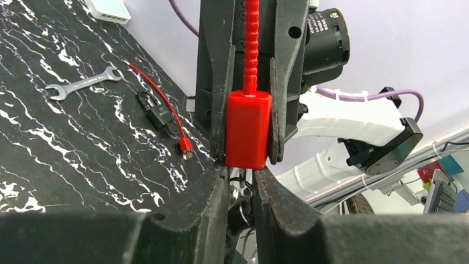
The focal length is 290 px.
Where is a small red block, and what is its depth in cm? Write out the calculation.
Position in the image: (248, 109)
Edges: (246, 168), (249, 96)
Size in the image = √((249 − 246)² + (168 − 96)²) = 72 px
Actual size ≈ 3.1 cm
Depth = focal length × actual size / size in the image = 290 × 3.1 / 72 = 12.5 cm
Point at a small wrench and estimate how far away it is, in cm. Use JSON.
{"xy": [64, 89], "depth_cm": 52.7}
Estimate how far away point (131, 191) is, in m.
0.531
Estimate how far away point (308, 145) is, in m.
0.880
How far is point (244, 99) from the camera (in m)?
0.120
